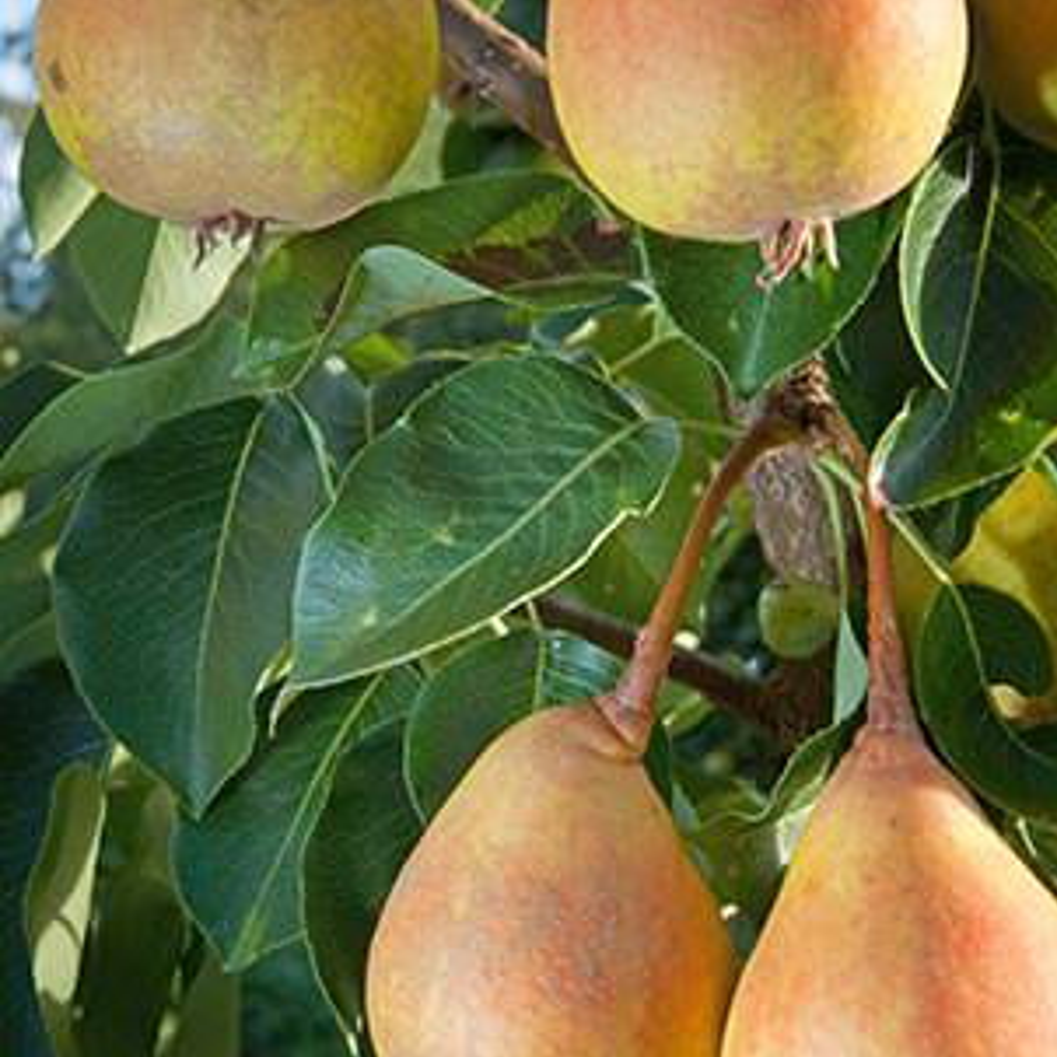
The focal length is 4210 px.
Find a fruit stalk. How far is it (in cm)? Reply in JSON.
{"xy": [677, 589], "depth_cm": 64.2}
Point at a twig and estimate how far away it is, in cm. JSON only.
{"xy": [680, 659], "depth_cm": 76.3}
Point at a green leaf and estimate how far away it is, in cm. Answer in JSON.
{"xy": [187, 582], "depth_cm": 72.7}
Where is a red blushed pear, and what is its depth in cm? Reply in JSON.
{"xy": [929, 1027], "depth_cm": 57.4}
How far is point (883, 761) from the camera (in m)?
0.621
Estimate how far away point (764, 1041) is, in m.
0.586
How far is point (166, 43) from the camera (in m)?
0.616
